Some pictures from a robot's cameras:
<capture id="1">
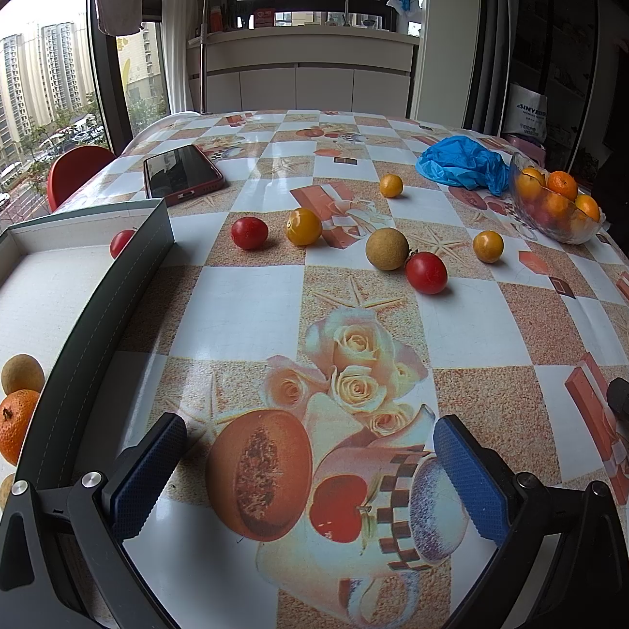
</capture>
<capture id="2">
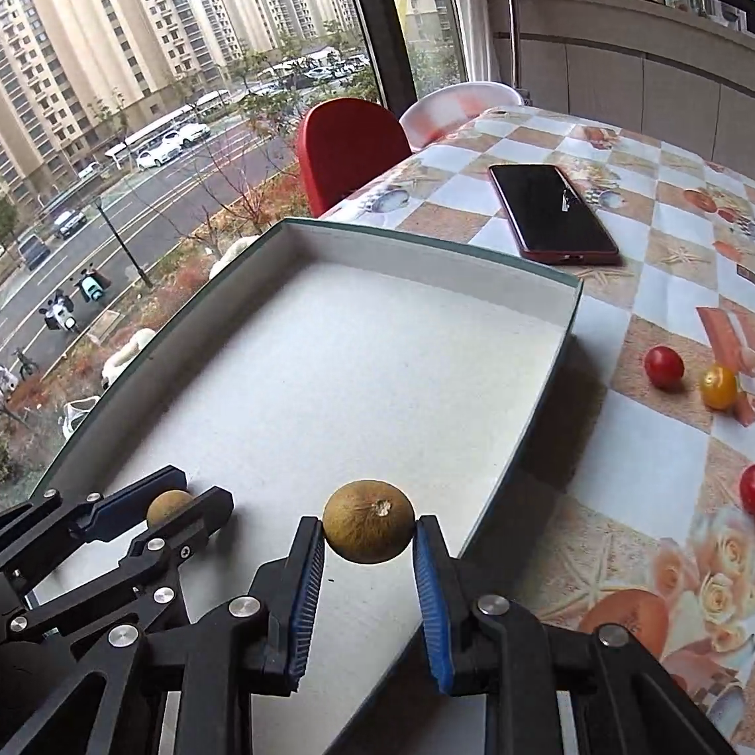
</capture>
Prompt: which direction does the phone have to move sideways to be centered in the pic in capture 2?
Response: Left.

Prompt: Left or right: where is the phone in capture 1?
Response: Left.

